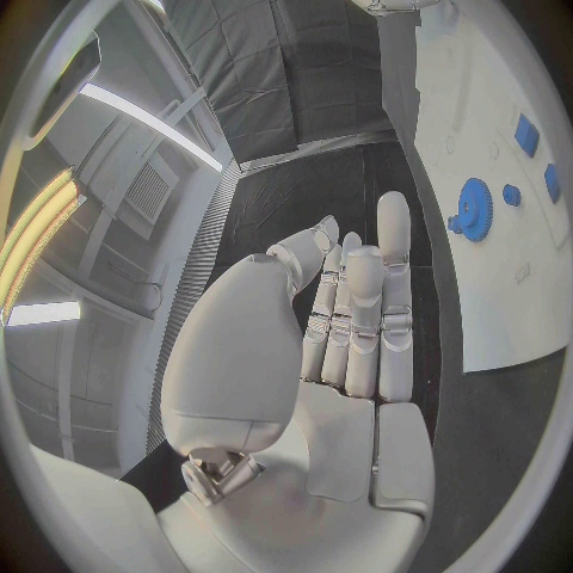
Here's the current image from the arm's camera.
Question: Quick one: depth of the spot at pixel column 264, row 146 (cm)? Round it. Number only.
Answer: 109

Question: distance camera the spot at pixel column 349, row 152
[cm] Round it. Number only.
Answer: 93

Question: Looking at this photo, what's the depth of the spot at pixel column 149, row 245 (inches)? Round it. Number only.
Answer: 54

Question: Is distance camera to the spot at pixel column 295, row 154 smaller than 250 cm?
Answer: Yep.

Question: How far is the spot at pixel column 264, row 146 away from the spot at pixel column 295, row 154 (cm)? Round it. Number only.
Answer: 25

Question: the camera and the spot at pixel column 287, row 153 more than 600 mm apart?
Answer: Yep.

